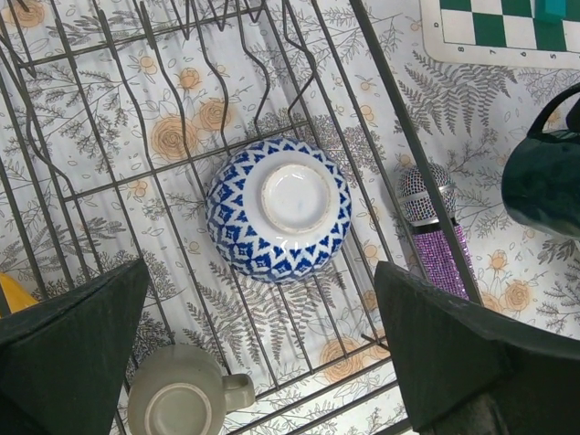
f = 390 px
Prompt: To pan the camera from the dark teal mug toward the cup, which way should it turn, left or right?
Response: left

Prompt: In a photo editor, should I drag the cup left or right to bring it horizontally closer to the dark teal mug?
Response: right

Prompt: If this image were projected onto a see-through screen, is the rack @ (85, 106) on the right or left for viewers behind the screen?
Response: right

